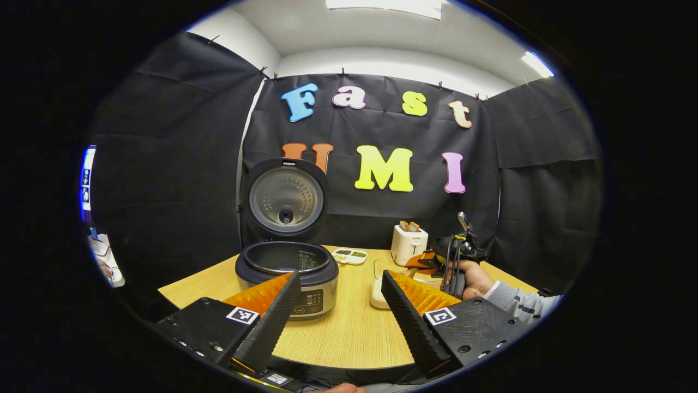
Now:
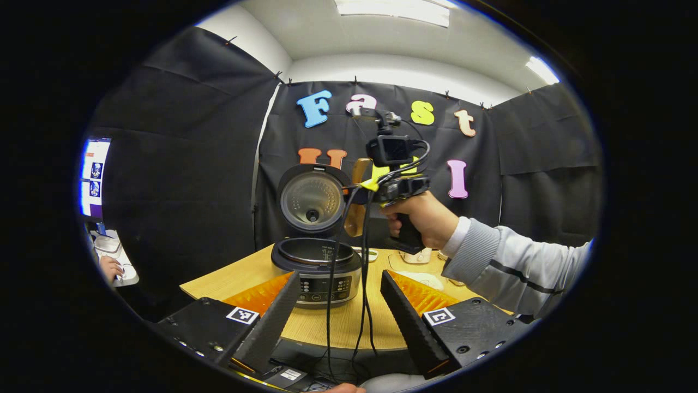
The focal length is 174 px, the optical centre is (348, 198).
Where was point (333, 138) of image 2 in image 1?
[319, 132]
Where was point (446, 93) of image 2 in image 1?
[439, 83]
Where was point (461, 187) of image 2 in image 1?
[457, 181]
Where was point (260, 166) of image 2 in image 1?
[244, 163]
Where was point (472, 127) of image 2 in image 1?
[468, 118]
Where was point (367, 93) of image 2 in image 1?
[355, 85]
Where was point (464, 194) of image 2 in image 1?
[461, 189]
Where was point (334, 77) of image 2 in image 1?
[321, 70]
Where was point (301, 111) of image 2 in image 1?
[286, 105]
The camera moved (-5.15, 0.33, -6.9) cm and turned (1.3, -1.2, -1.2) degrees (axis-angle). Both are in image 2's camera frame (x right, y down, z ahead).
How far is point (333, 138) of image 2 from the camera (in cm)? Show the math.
Match in image 1: (319, 132)
Lens distortion: too large to triangulate
Depth by eye ≈ 107.1 cm
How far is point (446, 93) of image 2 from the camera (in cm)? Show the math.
Match in image 1: (439, 83)
Lens distortion: too large to triangulate
Depth by eye ≈ 100.7 cm
